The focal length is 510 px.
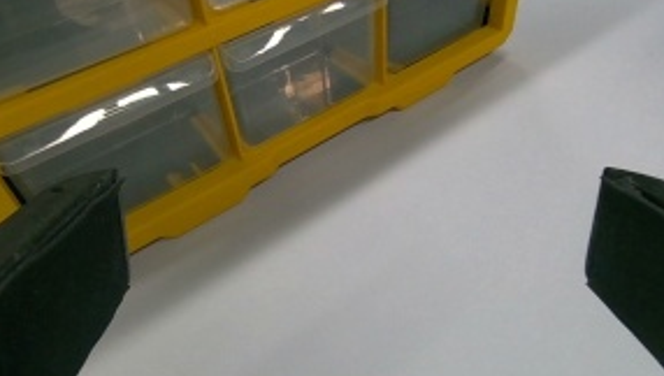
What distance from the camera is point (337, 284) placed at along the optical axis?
28.1 centimetres

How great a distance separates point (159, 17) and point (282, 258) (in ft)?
0.49

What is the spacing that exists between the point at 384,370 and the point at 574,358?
0.09 m

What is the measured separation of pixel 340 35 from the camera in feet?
1.06

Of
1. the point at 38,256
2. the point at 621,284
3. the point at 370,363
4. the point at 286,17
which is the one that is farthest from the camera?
the point at 286,17

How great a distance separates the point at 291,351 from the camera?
25.6 cm

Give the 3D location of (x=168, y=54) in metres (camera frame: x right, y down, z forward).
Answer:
(-0.082, -0.067, 0.246)

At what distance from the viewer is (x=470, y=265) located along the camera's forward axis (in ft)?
0.94

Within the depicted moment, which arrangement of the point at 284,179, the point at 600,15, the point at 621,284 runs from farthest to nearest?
the point at 600,15, the point at 284,179, the point at 621,284

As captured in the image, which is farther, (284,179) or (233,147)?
(284,179)

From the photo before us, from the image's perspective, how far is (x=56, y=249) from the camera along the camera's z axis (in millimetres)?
70

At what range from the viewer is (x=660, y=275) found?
8.1 centimetres

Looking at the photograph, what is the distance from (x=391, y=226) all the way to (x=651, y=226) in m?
0.23

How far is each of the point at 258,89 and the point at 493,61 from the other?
0.728 ft

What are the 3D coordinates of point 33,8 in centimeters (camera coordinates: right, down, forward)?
(-12.7, -7.7, 20.3)

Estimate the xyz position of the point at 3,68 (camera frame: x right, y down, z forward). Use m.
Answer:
(-0.143, -0.052, 0.208)

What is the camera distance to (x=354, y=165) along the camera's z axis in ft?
1.14

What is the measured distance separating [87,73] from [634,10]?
1.551 feet

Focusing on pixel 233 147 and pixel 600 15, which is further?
pixel 600 15

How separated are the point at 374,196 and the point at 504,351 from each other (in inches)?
4.69

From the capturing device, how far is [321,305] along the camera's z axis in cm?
27.3

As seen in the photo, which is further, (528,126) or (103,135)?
(528,126)

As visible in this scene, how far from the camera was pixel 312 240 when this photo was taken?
30.4cm
